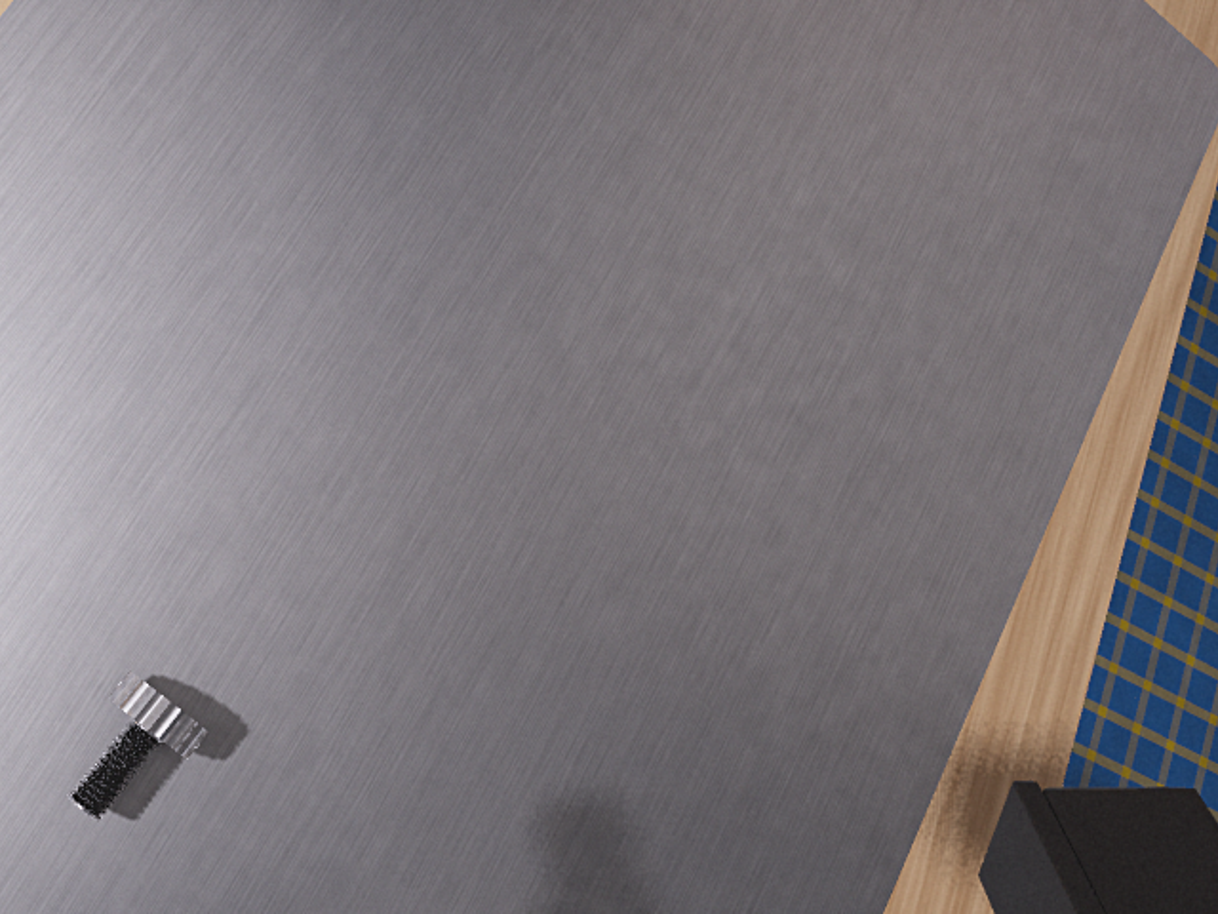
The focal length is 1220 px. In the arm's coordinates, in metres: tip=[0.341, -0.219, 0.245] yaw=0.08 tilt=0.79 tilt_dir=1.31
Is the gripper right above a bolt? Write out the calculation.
Bolt: at (136, 743)
Where the gripper would land, going straight down: (183, 693)
Error right in the image: about -0.012 m
Error up in the image: about -0.010 m
Image right, in the arm's axes = (cos(yaw), sin(yaw)) = (cos(0.08), sin(0.08)) = (0.997, 0.080)
Image up, in the arm's axes = (-sin(yaw), cos(yaw)) = (-0.080, 0.997)
Move = error right * image right + error up * image up = -0.012 * (0.997, 0.080) + (-0.010) * (-0.080, 0.997) = (-0.011, -0.011) m
New position = tip + move = (0.341, -0.219) + (-0.011, -0.011) = (0.330, -0.230) m
Distance to move = sqrt((-0.011)^2 + (-0.011)^2) = 0.016 m
Lined up (within 0.02 m)? 0.016 < 0.02, so yes
